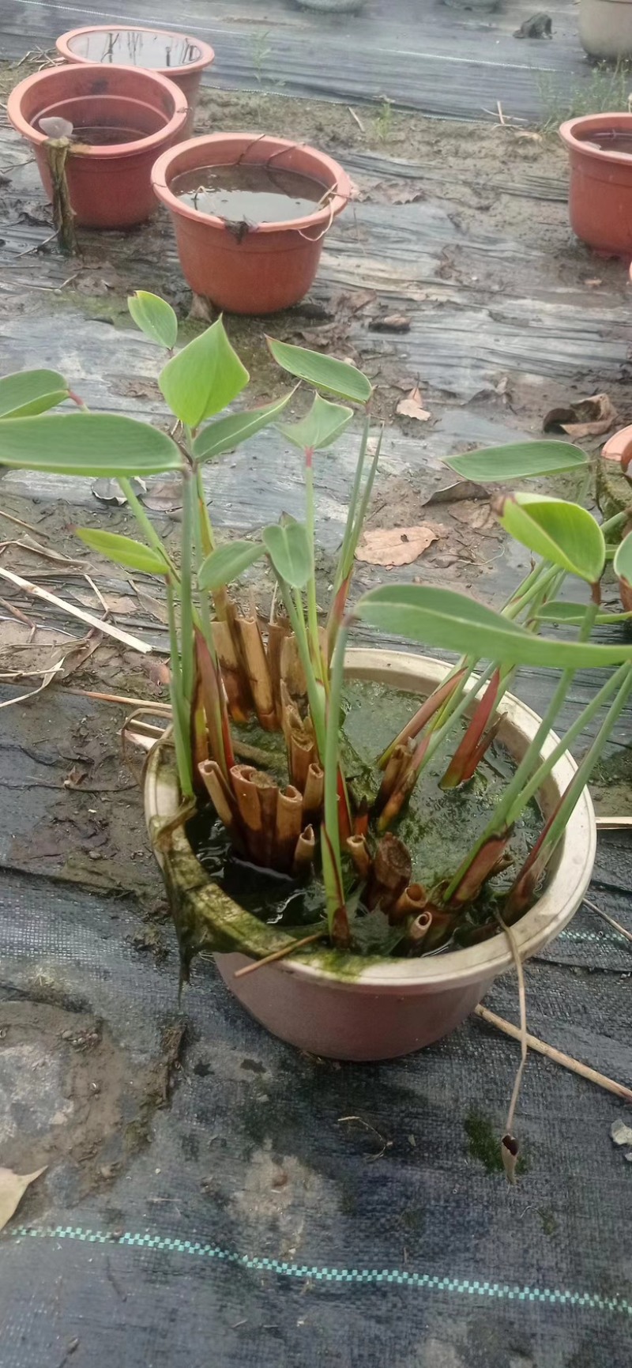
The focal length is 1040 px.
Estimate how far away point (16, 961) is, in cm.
97.0
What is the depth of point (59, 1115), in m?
0.871
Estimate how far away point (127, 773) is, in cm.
110.9
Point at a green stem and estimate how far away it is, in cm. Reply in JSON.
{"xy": [525, 763], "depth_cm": 66.7}
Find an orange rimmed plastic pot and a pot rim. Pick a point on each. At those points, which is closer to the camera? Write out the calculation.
Orange rimmed plastic pot: at (260, 245), depth: about 173.0 cm
Pot rim: at (474, 955), depth: about 71.5 cm
Depths: 71.5 < 173.0
Closer to the camera: pot rim
